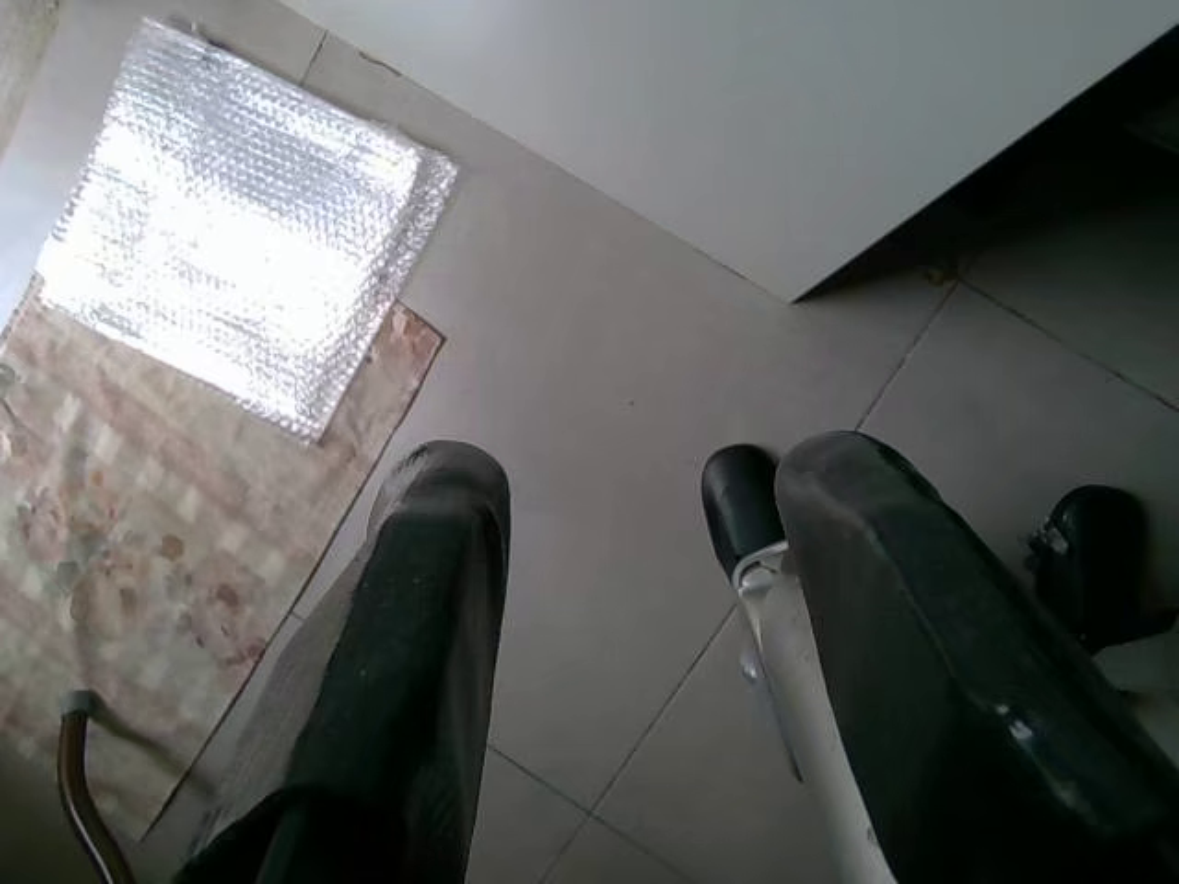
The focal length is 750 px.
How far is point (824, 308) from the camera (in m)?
0.639
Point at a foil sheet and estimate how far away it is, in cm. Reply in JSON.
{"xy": [242, 221], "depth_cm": 69.2}
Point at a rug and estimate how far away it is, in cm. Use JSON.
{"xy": [129, 555], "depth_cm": 75.7}
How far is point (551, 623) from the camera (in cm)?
70.2
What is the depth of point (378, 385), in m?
0.699
